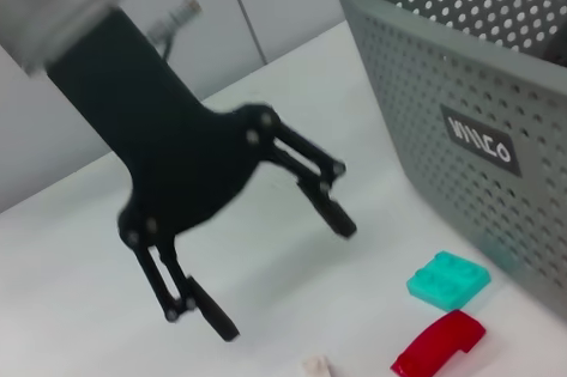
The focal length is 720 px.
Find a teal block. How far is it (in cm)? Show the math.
Position in the image: (451, 280)
Endpoints: (427, 301), (469, 262)
Size in pixels = √((469 - 427)² + (301 - 262)²) = 57 px
Real size ≈ 3.2 cm
Distance = focal length × real size / size in pixels = 720 × 3.2 / 57 = 40.4 cm
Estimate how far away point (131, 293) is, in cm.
52.3
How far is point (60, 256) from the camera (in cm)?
61.1
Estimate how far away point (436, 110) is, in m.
0.353
